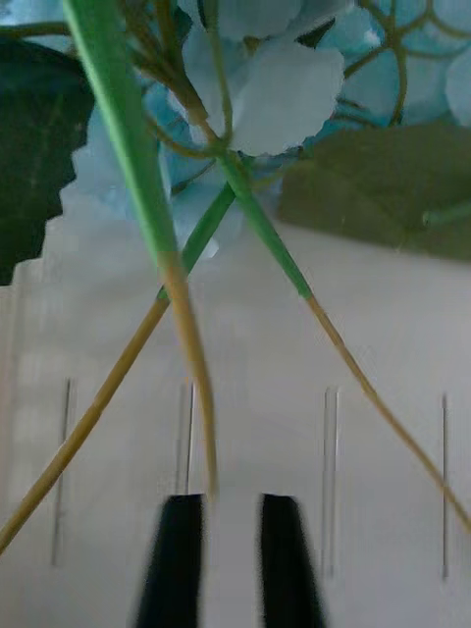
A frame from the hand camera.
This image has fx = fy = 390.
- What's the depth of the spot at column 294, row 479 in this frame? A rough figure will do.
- about 6 in
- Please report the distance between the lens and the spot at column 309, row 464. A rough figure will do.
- about 6 in
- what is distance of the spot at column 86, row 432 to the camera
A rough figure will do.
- about 6 in
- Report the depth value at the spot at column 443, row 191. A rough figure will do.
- about 6 in
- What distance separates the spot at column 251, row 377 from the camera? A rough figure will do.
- about 6 in
